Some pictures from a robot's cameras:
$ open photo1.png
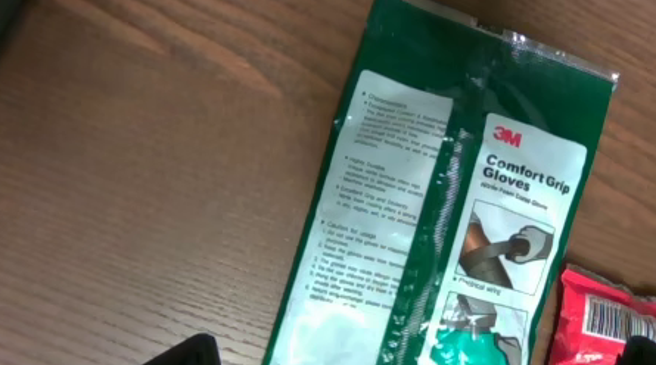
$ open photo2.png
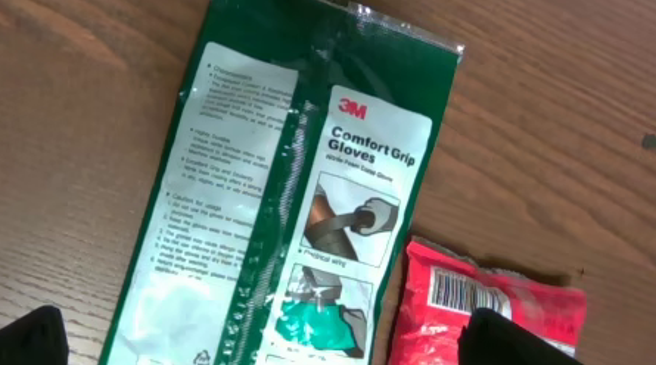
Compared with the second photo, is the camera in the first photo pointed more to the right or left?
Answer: left
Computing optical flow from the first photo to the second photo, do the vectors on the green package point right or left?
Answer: left
